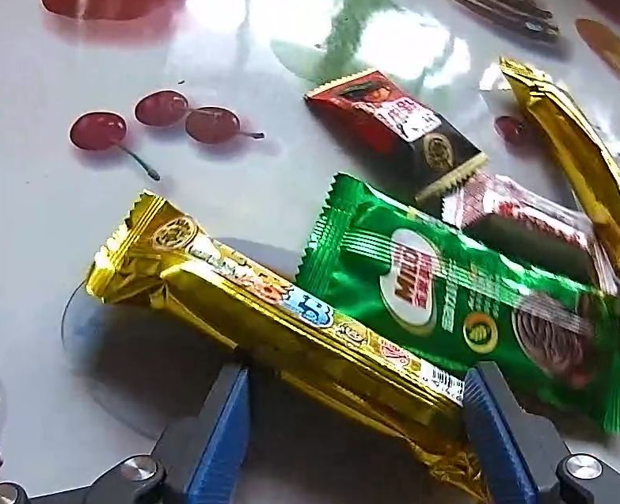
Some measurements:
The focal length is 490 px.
lens-to-point x=546, y=139 distance: 0.198 meters
point x=325, y=88 depth: 0.186 meters
depth to point x=336, y=147: 0.175 meters
point x=482, y=84 depth value: 0.215 meters
3D dist point x=568, y=388 to point x=454, y=105: 0.129 meters
dist point x=546, y=139 to point x=325, y=88: 0.103 meters
less depth (point x=568, y=388 vs point x=454, y=105): point x=568, y=388
